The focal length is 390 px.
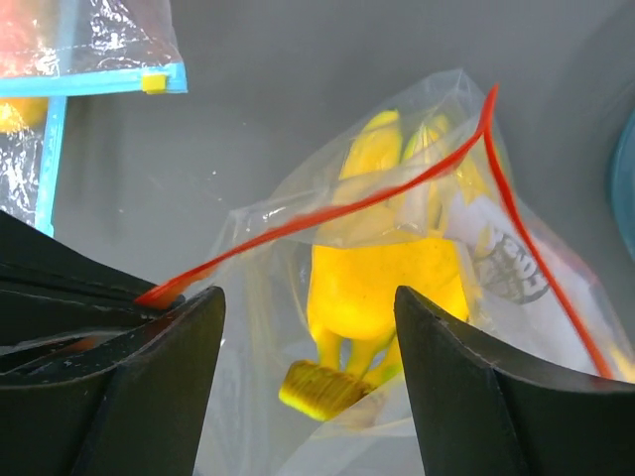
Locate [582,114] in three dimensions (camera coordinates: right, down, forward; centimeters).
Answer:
(17.4, -8.3, 25.2)

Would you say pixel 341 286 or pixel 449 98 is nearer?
pixel 341 286

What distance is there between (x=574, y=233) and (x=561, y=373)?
0.772 ft

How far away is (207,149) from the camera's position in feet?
1.002

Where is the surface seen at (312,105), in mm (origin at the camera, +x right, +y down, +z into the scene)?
(-4, -99, 285)

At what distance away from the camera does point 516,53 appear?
25.3cm

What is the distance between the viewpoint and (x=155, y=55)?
222mm

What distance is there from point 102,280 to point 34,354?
0.024 meters

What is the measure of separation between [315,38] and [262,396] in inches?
11.38

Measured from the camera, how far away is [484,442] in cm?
7.1

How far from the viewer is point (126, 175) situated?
0.323 m

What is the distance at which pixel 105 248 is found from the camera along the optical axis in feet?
1.114

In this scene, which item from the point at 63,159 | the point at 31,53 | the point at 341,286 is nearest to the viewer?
the point at 341,286

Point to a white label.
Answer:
(496, 259)

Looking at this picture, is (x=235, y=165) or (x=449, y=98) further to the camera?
(x=235, y=165)

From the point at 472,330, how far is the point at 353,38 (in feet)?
0.784

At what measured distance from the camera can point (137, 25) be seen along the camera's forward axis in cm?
22.7

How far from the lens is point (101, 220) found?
13.19 inches
